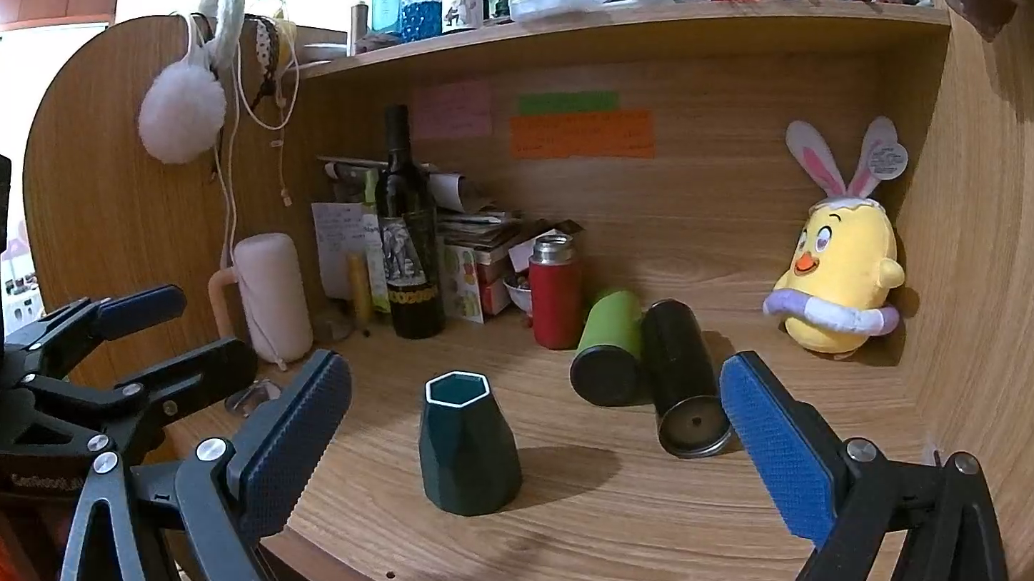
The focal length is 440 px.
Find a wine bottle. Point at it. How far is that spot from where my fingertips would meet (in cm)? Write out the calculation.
Where the fingertips would meet: at (537, 354), depth ~ 12.9 cm
Wine bottle: at (405, 205), depth ~ 51.6 cm
Ahead = object depth - fingertip depth = 51.6 - 12.9 = 38.7 cm
Right of the fingertips ~ -15.6 cm
Down from the fingertips ~ -7.0 cm
Distance = sqrt(ahead**2 + right**2 + down**2) = sqrt(38.7**2 + (-15.6)**2 + (-7.0)**2) = 42.3 cm
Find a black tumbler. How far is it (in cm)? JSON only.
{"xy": [694, 427], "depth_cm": 30.5}
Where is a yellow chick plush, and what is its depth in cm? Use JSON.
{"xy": [829, 298], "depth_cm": 37.1}
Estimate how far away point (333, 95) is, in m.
0.624
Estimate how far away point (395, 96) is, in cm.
70.6
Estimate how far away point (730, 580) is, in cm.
18.2
